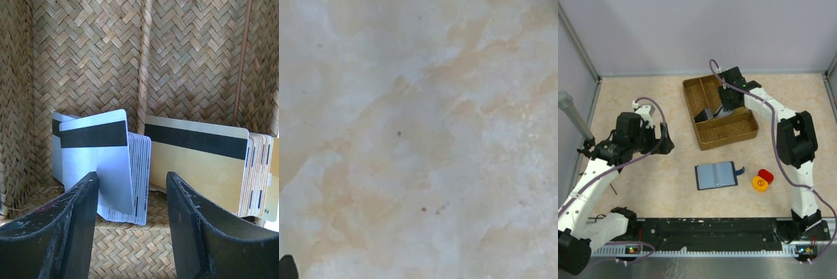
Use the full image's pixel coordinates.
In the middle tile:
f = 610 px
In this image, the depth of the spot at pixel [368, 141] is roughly 30.9cm.
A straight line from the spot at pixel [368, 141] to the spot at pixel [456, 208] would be 5.8cm long.
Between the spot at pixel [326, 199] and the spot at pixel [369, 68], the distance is 6.9cm.
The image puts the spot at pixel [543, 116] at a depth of 32.8cm.
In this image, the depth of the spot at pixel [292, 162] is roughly 30.2cm.
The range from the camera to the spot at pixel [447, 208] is 31.8cm.
